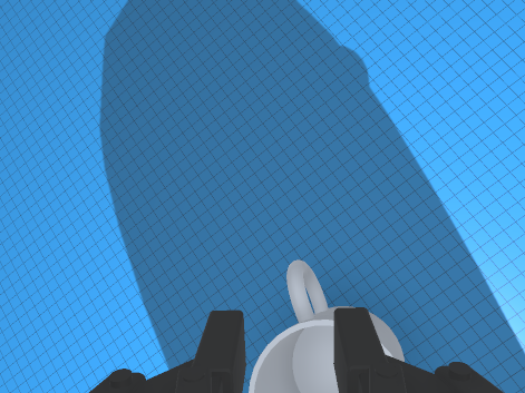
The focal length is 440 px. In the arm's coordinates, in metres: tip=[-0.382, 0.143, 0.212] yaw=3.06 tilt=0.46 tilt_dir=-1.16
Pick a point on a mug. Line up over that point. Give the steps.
Mug: pixel (304, 364)
Spot straight below the gripper: (352, 297)
Error right in the image ≈ -0.037 m
Error up in the image ≈ -0.048 m
Image right, in the arm's axes = (cos(yaw), sin(yaw)) = (cos(3.06), sin(3.06)) = (-0.997, 0.082)
Image up, in the arm's axes = (-sin(yaw), cos(yaw)) = (-0.082, -0.997)
Move = error right * image right + error up * image up = -0.037 * (-0.997, 0.082) + (-0.048) * (-0.082, -0.997) = (0.041, 0.045) m
Goal = tip + move = (-0.382, 0.143) + (0.041, 0.045) = (-0.341, 0.188) m
Length of the move = sqrt(0.041^2 + 0.045^2) = 0.061 m
Lined up to begin with (within 0.02 m)? 0.061 >= 0.02, so no
